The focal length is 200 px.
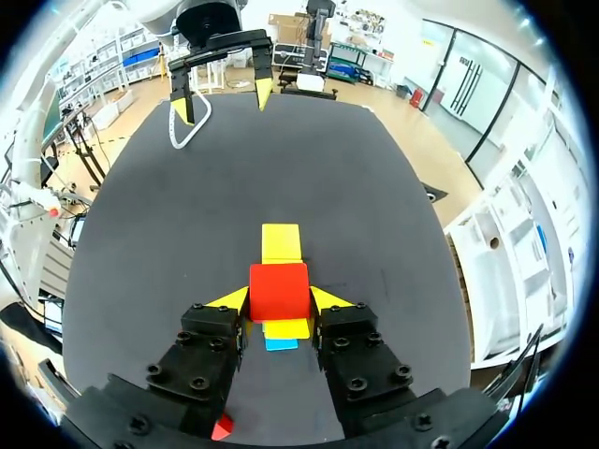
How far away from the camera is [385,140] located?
1.419 feet

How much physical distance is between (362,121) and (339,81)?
11.271ft

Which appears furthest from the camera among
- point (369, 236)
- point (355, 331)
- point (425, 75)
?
point (425, 75)

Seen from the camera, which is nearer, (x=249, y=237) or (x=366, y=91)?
(x=249, y=237)

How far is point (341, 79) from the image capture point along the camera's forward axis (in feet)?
9.856

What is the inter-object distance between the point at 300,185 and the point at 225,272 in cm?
17.4

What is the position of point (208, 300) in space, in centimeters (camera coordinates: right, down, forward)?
(-8.9, 9.5, 19.9)

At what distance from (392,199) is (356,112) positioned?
0.330m

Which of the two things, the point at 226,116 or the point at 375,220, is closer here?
the point at 375,220

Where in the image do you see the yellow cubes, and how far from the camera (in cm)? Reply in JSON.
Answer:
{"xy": [282, 241], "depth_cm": 15.4}

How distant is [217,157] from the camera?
1.063ft

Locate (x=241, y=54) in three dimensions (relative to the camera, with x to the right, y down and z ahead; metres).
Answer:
(-0.824, -3.021, 2.663)

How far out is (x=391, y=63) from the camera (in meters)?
2.853

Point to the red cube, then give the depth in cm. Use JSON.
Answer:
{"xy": [279, 291], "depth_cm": 9.8}

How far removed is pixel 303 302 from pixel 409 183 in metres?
0.377

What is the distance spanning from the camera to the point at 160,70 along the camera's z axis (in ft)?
8.364

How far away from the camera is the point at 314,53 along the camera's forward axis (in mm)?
1688

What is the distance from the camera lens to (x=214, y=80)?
2203 mm

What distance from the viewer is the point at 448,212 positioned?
145.0cm
